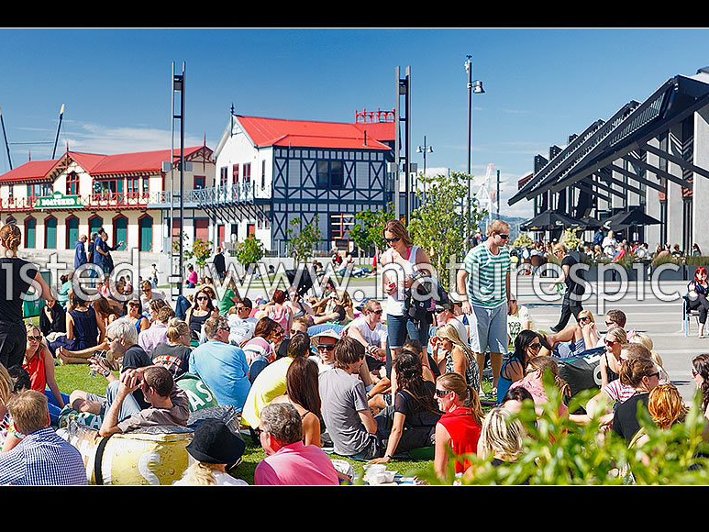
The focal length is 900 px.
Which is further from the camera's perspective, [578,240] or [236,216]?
[236,216]

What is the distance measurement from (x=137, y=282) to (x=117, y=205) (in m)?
18.8

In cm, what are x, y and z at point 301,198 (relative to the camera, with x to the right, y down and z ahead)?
(-232, -294, 3890)

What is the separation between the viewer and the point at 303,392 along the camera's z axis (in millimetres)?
5234

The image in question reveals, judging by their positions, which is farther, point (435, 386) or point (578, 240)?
point (578, 240)

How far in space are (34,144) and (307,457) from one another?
36.4ft

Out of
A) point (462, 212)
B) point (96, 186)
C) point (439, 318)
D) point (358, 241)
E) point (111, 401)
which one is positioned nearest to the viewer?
point (111, 401)

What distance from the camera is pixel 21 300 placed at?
602 cm

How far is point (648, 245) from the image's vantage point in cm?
2925

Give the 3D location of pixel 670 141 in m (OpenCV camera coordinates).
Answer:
(8.57, -3.39, 25.10)

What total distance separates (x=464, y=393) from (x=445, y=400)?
4.2 inches

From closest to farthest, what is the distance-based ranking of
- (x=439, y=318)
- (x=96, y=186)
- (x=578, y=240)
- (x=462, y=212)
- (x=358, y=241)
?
(x=439, y=318)
(x=462, y=212)
(x=578, y=240)
(x=358, y=241)
(x=96, y=186)

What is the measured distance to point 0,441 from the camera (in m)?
4.41

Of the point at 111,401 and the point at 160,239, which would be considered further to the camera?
the point at 160,239

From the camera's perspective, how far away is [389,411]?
5715mm

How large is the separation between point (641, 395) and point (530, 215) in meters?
33.9

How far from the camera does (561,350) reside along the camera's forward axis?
838cm

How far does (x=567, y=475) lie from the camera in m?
2.98

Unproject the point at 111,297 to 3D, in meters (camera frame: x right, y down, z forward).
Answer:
(-3.26, 0.43, 11.82)

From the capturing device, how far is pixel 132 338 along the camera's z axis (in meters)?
8.28

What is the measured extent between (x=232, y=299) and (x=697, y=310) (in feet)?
20.2

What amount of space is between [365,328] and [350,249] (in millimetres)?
26254

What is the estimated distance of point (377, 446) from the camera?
5.65 metres
